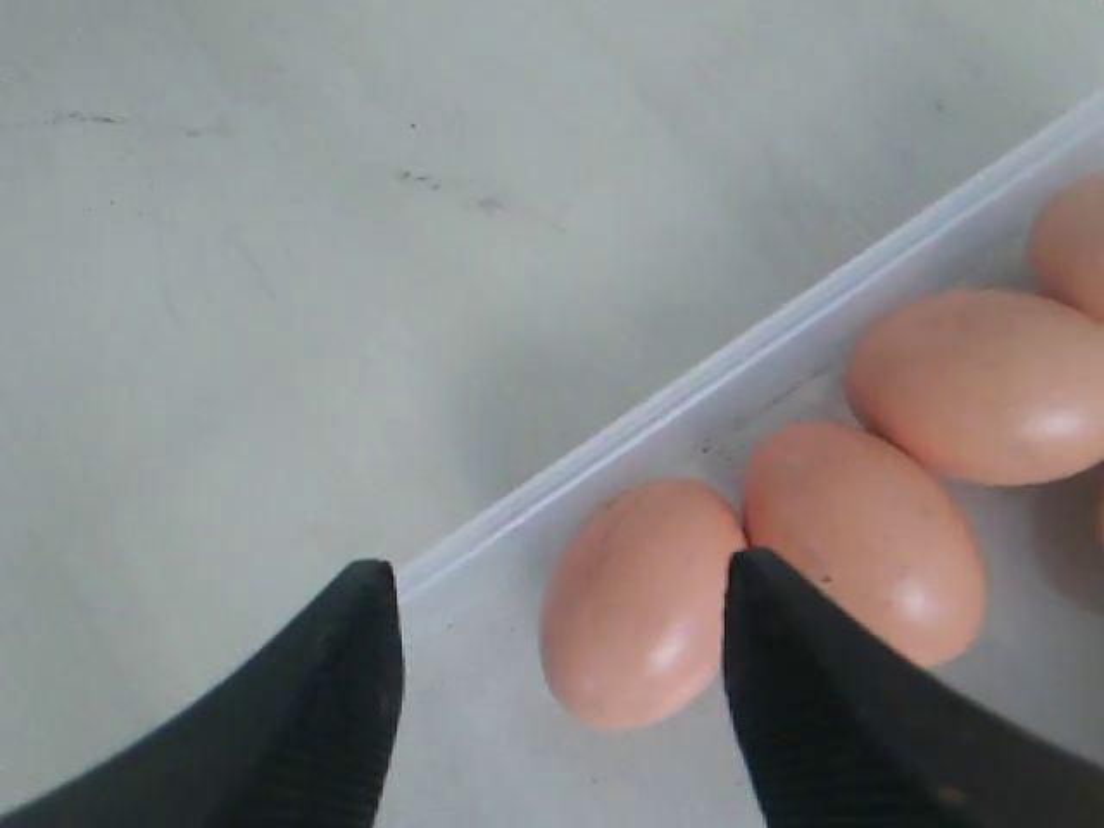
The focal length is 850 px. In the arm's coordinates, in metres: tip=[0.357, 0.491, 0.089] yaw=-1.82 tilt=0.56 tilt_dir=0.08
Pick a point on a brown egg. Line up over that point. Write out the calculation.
Brown egg: pixel (637, 604)
Spot straight below the gripper: (608, 587)
Gap right in the picture ≈ 0.007 m
Gap up in the picture ≈ -0.003 m
Picture right, in the arm's axes = (cos(yaw), sin(yaw)) = (cos(-1.82), sin(-1.82)) = (-0.247, -0.969)
Picture up, in the arm's axes = (-sin(yaw), cos(yaw)) = (0.969, -0.247)
Move = gap right * picture right + gap up * picture up = 0.007 * (-0.247, -0.969) + (-0.003) * (0.969, -0.247) = (-0.005, -0.006) m
New position = tip + move = (0.357, 0.491) + (-0.005, -0.006) = (0.352, 0.485) m
Length of the move = sqrt((-0.005)^2 + (-0.006)^2) = 0.008 m
Lined up before moving (within 0.02 m)? 0.008 < 0.02, so yes
